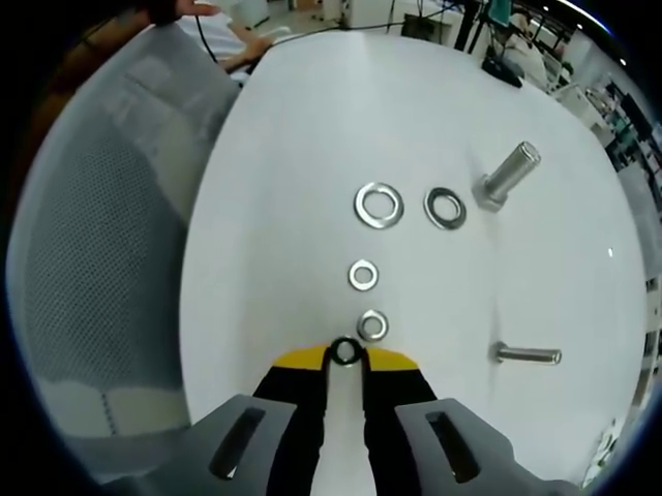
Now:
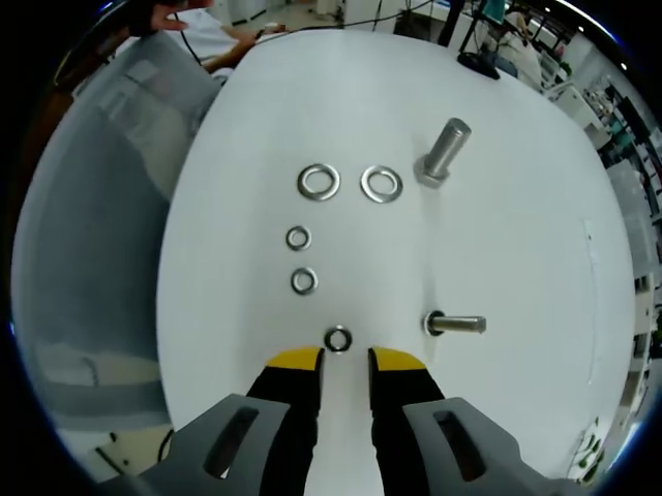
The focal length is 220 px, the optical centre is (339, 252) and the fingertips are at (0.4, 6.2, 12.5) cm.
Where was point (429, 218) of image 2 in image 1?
[492, 245]
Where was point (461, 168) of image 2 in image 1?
[517, 192]
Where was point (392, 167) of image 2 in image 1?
[453, 190]
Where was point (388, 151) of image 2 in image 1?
[444, 172]
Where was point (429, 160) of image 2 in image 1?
[492, 184]
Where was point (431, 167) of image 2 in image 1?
[493, 191]
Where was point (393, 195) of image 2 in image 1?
[457, 221]
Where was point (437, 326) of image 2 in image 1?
[503, 356]
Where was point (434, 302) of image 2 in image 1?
[499, 332]
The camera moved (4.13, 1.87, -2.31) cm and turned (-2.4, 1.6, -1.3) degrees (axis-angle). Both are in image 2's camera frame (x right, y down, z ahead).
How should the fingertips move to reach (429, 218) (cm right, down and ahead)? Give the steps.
Same point in image 1: (492, 245)
Lens distortion: too large to triangulate
Estimated depth ≈ 16.7 cm
Right of the camera ≈ 7.4 cm
Down from the camera ≈ -2.8 cm
From the fingertips = (right, down, depth) − fingertips = (7.4, -2.8, 16.7) − (0.4, 6.2, 12.5) = (7.0, -9.0, 4.2) cm
Is that point where the fingertips would close? no
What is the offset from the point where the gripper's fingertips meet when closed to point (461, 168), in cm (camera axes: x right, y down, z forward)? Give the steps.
Same point in image 1: (517, 192)
Lens distortion: too large to triangulate
Estimated depth ≈ 18.3 cm
Right of the camera ≈ 12.2 cm
Down from the camera ≈ -8.3 cm
From the fingertips = (right, down, depth) − fingertips = (12.2, -8.3, 18.3) − (0.4, 6.2, 12.5) = (11.8, -14.5, 5.8) cm
Is that point where the fingertips would close? no
